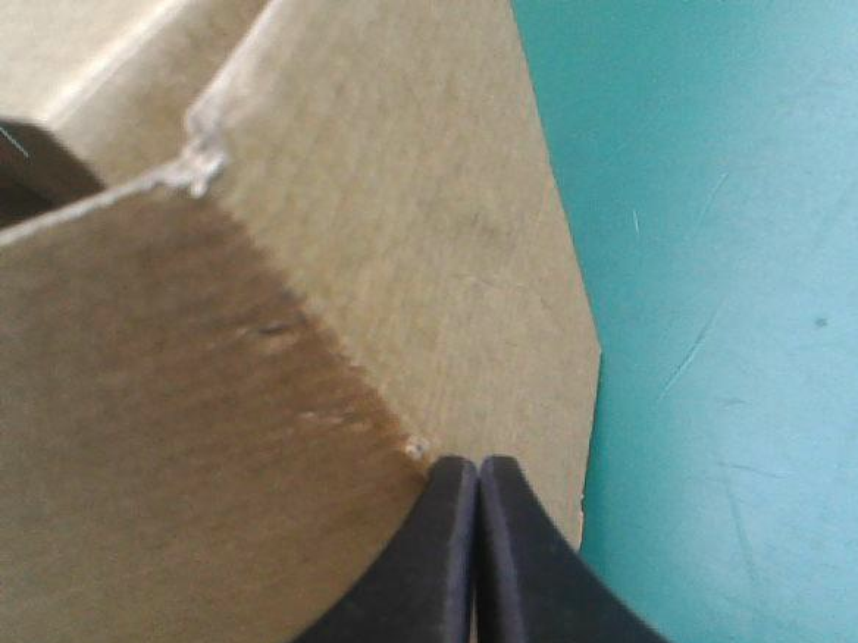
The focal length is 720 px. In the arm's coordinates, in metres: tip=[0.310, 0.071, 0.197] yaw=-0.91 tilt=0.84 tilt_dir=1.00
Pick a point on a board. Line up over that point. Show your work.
Board: pixel (222, 369)
Going straight down, the gripper lands at: (608, 575)
Error right in the picture ~ -0.022 m
Error up in the picture ~ 0.012 m
Picture right, in the arm's axes = (cos(yaw), sin(yaw)) = (cos(-0.91), sin(-0.91)) = (0.614, -0.790)
Picture up, in the arm's axes = (-sin(yaw), cos(yaw)) = (0.790, 0.614)
Move = error right * picture right + error up * picture up = -0.022 * (0.614, -0.790) + 0.012 * (0.790, 0.614) = (-0.004, 0.025) m
Goal = tip + move = (0.310, 0.071) + (-0.004, 0.025) = (0.306, 0.096) m
Distance to move = sqrt((-0.004)**2 + 0.025**2) = 0.025 m
Lined up before moving (within 0.02 m)? 0.025 >= 0.02, so no
